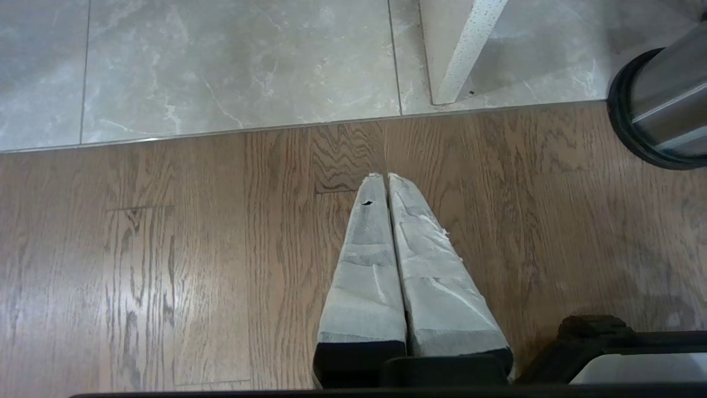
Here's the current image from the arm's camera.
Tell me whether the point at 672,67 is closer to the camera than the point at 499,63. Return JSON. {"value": true}
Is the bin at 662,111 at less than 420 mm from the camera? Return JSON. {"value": false}
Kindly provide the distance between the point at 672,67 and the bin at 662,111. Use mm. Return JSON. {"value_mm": 67}
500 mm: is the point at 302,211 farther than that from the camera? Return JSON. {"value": true}
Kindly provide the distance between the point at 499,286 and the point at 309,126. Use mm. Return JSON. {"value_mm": 448}
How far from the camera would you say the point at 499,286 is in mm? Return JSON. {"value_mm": 622}
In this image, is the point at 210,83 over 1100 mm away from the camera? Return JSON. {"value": false}
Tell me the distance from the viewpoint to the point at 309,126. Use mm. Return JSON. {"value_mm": 683}
